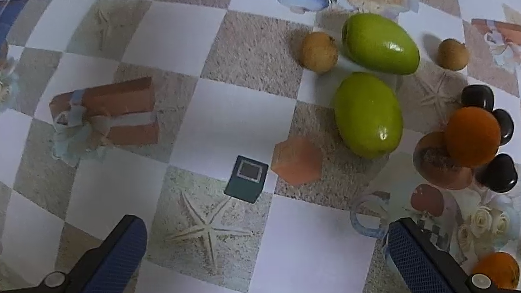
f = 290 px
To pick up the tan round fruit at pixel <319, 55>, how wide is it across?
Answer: about 2.4 cm
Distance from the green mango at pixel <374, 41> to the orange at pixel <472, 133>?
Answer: about 8.5 cm
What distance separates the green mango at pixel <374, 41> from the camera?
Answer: about 16.7 cm
